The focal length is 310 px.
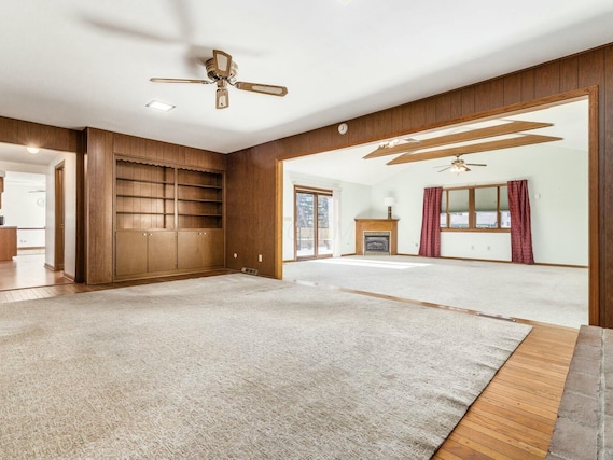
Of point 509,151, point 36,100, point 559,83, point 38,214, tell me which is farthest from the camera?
point 38,214

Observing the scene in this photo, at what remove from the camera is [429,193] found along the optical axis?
9.69m

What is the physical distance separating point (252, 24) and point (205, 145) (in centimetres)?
420

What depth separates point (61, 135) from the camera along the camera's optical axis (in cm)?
517

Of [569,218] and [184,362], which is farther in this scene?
[569,218]

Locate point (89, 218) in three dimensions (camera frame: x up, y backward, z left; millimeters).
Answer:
(188, -5142, 3448)

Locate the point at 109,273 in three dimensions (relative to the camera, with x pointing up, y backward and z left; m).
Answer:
(-0.72, -5.35, 3.27)

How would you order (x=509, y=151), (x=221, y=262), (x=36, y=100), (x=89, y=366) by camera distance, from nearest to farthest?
(x=89, y=366), (x=36, y=100), (x=221, y=262), (x=509, y=151)

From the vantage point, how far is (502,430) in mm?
1403

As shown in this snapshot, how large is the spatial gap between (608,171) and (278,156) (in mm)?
4477

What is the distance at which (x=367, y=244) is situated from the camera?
10.7 meters

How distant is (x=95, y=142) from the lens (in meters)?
5.20

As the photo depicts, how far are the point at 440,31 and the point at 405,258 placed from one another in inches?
308

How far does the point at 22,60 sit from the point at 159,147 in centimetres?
298

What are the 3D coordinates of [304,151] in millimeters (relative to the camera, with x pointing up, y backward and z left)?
(1325, -5313, 30)

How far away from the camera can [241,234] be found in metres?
6.55

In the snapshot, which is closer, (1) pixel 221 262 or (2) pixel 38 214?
(1) pixel 221 262

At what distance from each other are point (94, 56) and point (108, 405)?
294 cm

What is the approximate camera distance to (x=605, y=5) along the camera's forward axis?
2.14 metres

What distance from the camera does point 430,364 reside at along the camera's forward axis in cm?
206

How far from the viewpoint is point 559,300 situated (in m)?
3.97

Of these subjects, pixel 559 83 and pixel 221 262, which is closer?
pixel 559 83

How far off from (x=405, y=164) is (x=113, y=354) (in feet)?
31.3
